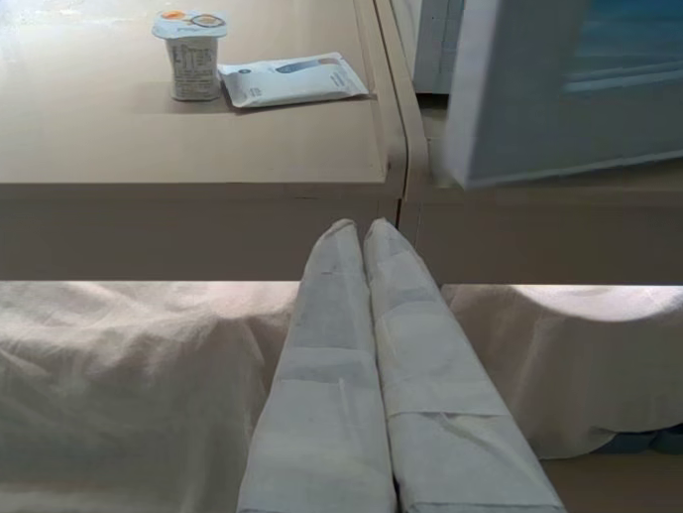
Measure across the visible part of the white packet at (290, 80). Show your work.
Real size ≈ 12.1 cm
Edge pixels: (226, 87), (356, 73)
Size in pixels = sqrt((356 - 226)^2 + (87 - 73)^2) = 131 px
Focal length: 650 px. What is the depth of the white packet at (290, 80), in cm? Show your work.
Depth = focal length * real size / size in pixels = 650 * 12.1 / 131 = 60.0 cm
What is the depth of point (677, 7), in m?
0.459
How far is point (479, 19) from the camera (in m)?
0.424
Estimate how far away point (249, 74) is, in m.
0.598
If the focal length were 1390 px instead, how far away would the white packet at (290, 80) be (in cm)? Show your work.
Depth = focal length * real size / size in pixels = 1390 * 12.1 / 131 = 128.4 cm
